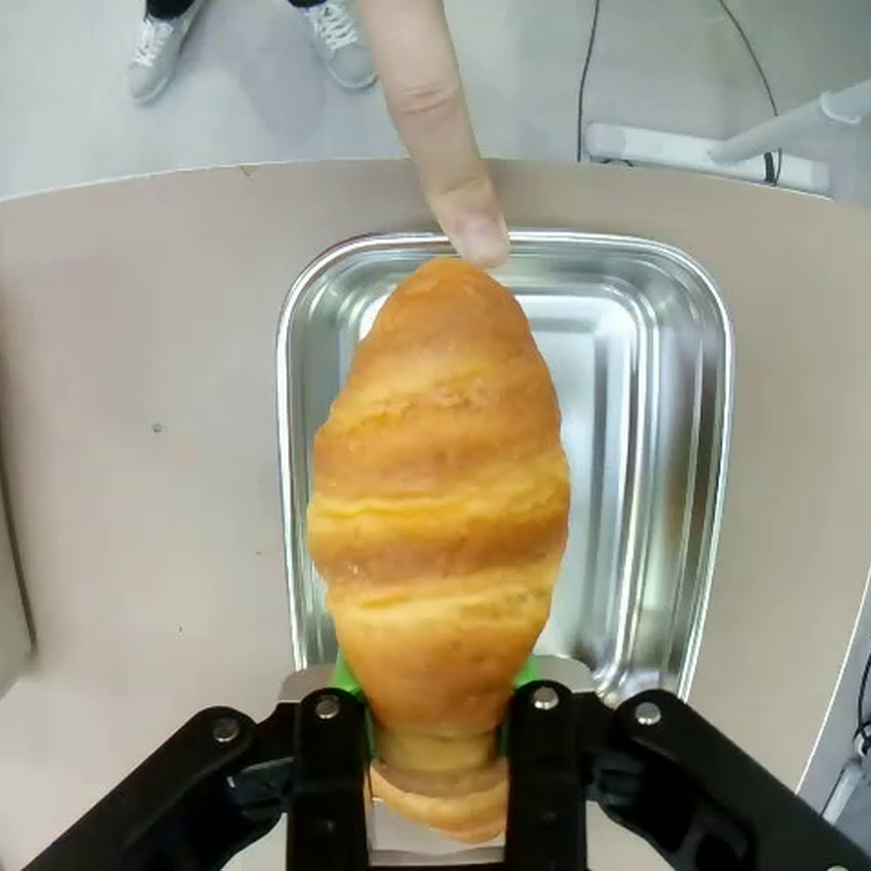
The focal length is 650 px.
Does the bread at (440, 507) stretch wider than 9 cm? Return JSON.
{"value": false}
Where along the depth axis is the bread at (440, 507), counting from the camera? (in centimeters) Return JSON.
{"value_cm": 11}
